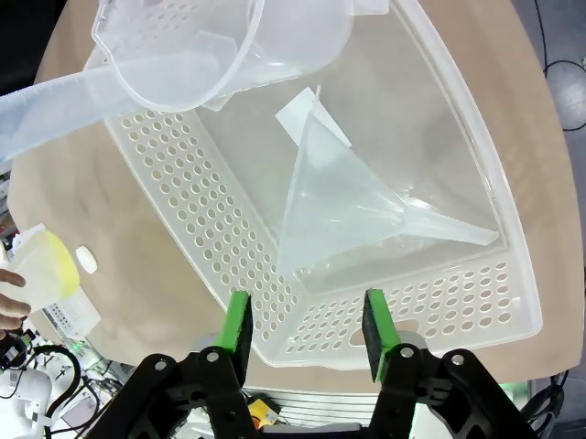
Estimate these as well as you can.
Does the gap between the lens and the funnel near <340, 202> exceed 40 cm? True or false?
false
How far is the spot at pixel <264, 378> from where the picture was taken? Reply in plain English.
I'd estimate 43.3 cm.
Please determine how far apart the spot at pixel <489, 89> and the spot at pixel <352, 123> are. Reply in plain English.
Around 9.5 cm, point to point.
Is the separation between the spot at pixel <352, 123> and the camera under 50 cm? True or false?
true
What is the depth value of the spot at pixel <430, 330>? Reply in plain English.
Depth: 19.1 cm.
